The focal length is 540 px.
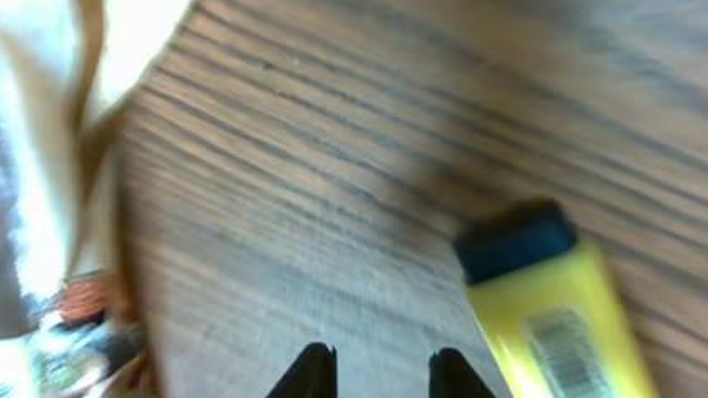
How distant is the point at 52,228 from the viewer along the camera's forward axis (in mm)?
113

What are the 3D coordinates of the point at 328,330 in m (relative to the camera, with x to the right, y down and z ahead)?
(-0.006, 0.031, 0.129)

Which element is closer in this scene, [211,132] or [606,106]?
[606,106]

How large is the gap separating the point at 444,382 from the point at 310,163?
0.055m

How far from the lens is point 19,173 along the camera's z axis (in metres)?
0.107

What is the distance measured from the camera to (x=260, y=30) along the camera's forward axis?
0.362 feet

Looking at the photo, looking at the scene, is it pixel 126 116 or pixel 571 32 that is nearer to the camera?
pixel 571 32

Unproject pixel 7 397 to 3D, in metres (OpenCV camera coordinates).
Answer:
(-0.073, 0.042, 0.121)

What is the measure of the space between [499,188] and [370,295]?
38 millimetres

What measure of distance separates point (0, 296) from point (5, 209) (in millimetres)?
18

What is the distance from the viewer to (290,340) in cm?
13.2

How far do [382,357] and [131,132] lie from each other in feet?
0.252

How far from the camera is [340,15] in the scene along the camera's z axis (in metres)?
0.105

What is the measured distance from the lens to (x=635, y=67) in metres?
0.094

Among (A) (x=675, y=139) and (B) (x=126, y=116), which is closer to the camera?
(A) (x=675, y=139)

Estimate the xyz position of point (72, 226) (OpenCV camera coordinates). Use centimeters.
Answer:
(-5.8, 0.6, 11.7)

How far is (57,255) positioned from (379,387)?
76 mm

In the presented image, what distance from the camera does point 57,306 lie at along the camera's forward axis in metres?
0.119

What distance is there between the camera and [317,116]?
113mm

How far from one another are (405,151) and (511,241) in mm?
28

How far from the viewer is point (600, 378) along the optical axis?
0.103 meters
